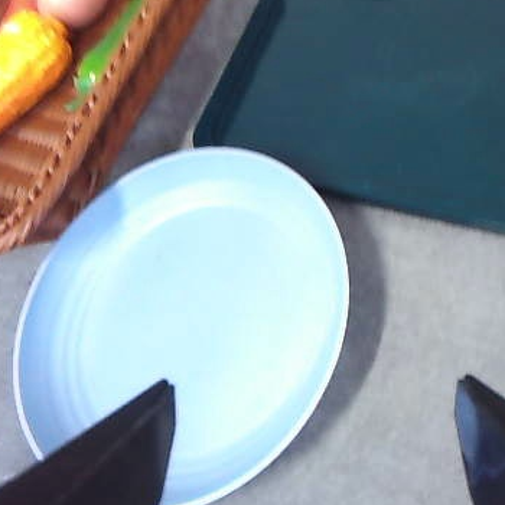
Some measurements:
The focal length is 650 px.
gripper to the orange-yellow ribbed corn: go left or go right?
Left.
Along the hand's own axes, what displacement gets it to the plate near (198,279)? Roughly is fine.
Left: 67 mm, then down: 84 mm, then forward: 238 mm.
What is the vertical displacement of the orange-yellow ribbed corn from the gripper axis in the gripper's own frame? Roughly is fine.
Up: 28 mm.
